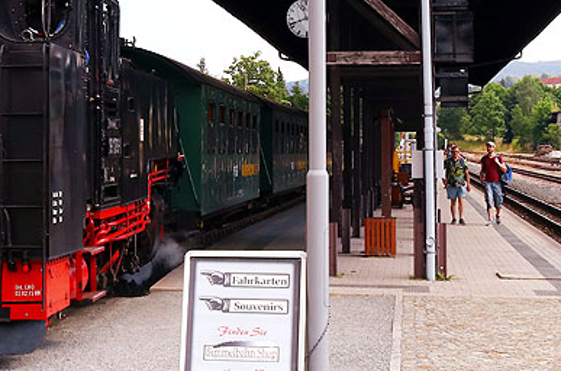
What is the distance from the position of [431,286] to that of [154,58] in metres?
5.06

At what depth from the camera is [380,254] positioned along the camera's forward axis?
19065 mm

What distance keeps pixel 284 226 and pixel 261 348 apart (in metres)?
18.5

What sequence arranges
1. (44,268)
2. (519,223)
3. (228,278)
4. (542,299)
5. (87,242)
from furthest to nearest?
(519,223) > (542,299) > (87,242) > (44,268) > (228,278)

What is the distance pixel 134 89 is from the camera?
12.8 meters

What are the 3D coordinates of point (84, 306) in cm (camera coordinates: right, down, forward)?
(-212, 130, 1287)

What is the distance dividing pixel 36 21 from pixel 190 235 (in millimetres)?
9711

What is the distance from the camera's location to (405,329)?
1142cm

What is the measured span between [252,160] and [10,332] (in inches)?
615

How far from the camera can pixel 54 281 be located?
893 centimetres

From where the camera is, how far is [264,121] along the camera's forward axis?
1035 inches

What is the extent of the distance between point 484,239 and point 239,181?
16.0 ft

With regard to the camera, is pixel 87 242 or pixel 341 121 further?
pixel 341 121

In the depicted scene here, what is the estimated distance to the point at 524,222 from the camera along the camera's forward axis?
1149 inches

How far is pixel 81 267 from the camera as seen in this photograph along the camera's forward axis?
1030 cm

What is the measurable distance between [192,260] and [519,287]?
29.3ft

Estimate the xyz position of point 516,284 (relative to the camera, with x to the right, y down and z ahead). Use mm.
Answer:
(3011, 1255, 15303)

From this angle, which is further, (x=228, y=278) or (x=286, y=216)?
(x=286, y=216)

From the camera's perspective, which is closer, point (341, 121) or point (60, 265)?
point (60, 265)

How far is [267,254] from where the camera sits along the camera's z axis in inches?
268

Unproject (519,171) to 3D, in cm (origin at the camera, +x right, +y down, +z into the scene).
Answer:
(1512, -91, 7528)

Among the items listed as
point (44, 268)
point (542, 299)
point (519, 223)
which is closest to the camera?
point (44, 268)

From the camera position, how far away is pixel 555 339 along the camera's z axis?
1095 centimetres
